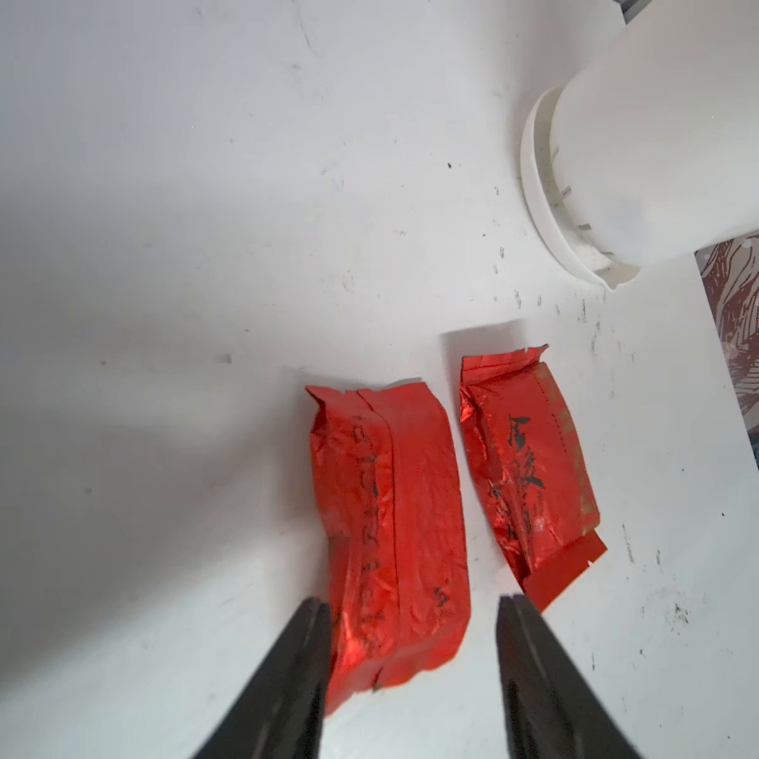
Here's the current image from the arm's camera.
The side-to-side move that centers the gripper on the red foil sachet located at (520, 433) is 43 millimetres to the right.
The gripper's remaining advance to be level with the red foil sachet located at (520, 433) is 87 millimetres.
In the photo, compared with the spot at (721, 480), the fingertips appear lower.
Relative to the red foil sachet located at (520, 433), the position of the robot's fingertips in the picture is lower.
